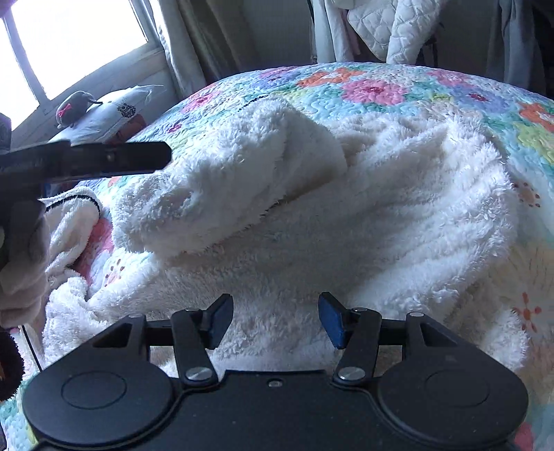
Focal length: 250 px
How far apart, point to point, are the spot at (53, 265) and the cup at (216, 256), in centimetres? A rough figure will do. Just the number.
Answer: not in frame
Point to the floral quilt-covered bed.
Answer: (374, 90)
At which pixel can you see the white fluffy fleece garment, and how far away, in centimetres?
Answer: (381, 215), 20 cm
